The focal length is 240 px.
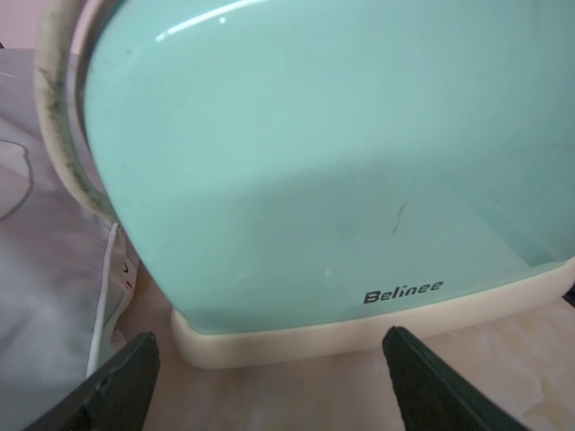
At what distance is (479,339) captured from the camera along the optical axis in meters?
0.172

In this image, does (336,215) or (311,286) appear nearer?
(336,215)

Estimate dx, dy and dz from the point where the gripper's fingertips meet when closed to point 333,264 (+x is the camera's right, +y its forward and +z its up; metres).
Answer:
(0.025, 0.011, 0.029)

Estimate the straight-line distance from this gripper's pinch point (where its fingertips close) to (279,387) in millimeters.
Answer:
82

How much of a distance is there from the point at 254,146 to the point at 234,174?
0.011 metres

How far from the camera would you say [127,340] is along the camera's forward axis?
177 millimetres

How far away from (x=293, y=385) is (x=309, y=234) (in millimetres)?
115

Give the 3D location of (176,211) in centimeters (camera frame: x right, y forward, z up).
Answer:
(-3.9, 8.2, 0.2)

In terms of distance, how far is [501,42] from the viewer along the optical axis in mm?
66

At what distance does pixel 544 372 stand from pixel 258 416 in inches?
6.95

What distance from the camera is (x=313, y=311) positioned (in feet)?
0.430

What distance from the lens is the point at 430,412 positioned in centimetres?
6.8

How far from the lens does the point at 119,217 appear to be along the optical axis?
82 mm

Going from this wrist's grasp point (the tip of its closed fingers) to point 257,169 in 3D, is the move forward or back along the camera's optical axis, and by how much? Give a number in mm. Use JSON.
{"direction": "back", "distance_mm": 20}

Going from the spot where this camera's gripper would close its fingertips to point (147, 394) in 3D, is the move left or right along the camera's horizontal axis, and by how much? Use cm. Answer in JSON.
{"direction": "left", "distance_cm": 4.9}

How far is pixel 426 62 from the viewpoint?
6.6cm

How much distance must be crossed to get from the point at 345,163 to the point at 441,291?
99mm

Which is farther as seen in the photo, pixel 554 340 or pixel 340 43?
pixel 554 340

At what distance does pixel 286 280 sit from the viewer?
111 mm

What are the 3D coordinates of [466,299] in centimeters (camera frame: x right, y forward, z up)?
(10.2, 14.4, -4.5)

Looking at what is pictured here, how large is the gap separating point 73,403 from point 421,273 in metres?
0.136

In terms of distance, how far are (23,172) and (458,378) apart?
0.666ft

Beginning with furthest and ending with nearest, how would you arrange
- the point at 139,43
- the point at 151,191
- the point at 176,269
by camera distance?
the point at 176,269
the point at 151,191
the point at 139,43

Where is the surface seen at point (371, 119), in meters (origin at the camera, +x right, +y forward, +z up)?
(0.024, 0.072, 0.026)

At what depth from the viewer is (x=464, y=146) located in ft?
0.267

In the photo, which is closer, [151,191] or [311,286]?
[151,191]

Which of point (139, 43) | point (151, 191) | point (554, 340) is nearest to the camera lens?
point (139, 43)
